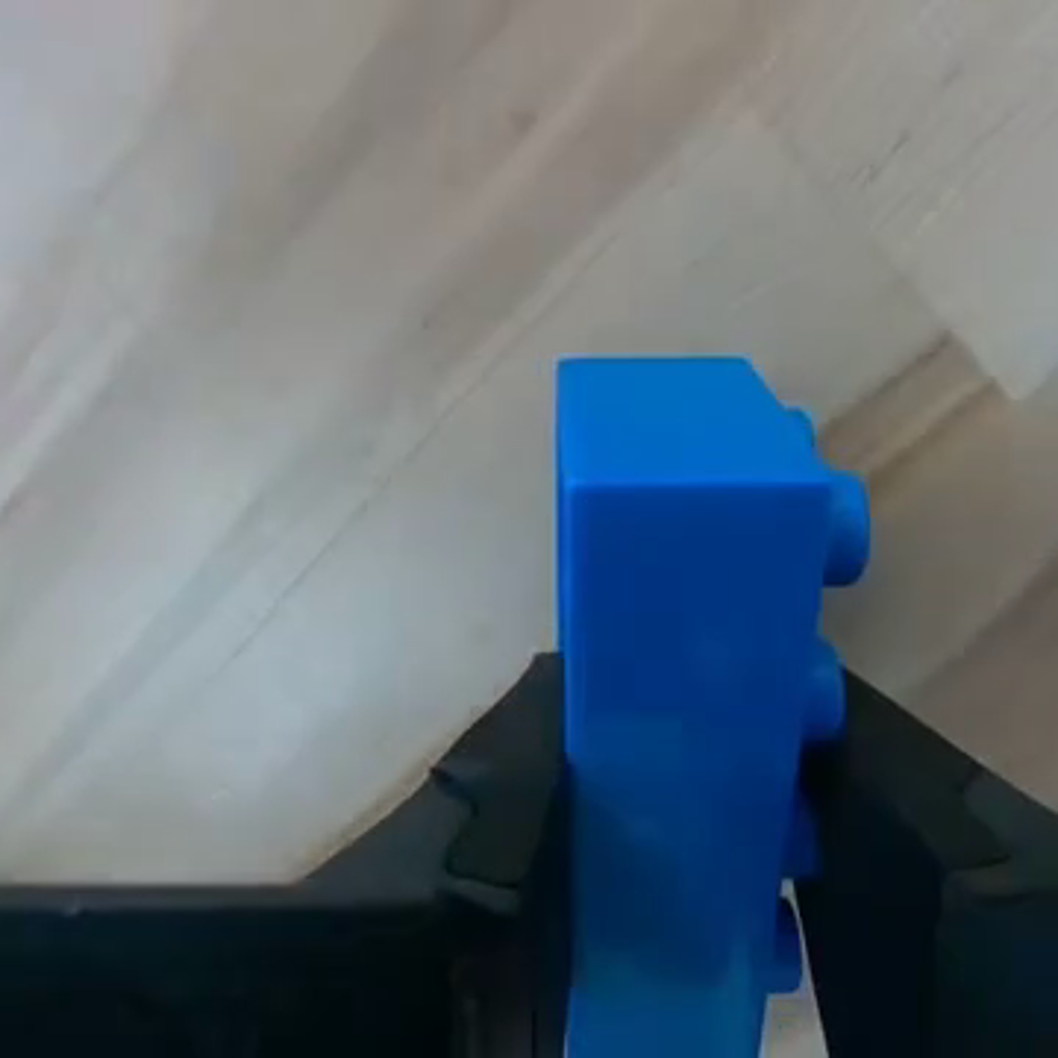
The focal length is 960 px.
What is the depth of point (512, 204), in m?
0.10
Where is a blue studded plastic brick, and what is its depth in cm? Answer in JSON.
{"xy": [709, 518], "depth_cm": 7.1}
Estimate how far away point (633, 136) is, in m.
0.10
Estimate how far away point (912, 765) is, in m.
0.08
